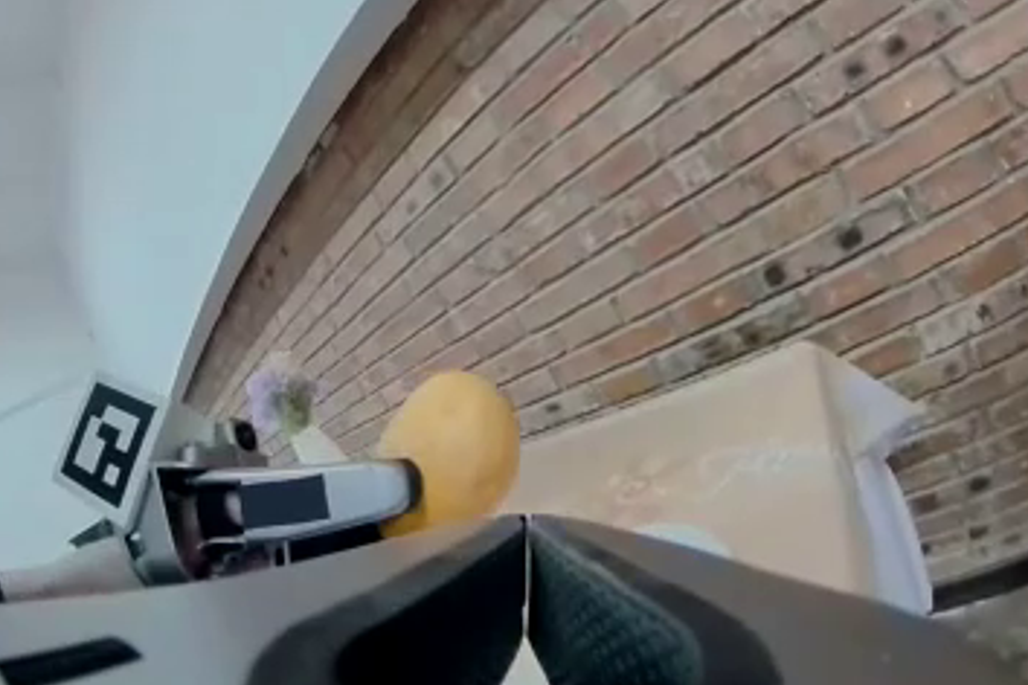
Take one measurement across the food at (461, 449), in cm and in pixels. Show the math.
True size ≈ 6.7 cm
Opposite edges: (378, 456), (517, 446)
Apparent size = √((517 − 378)² + (456 − 446)²) = 139 px
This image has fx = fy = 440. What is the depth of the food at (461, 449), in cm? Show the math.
Depth = focal length × true size / apparent size = 440 × 6.7 / 139 = 21.2 cm
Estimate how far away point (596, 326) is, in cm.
71.7
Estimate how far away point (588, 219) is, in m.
0.660
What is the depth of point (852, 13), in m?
0.397
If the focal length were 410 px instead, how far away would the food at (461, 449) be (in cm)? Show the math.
Depth = focal length × true size / apparent size = 410 × 6.7 / 139 = 19.8 cm
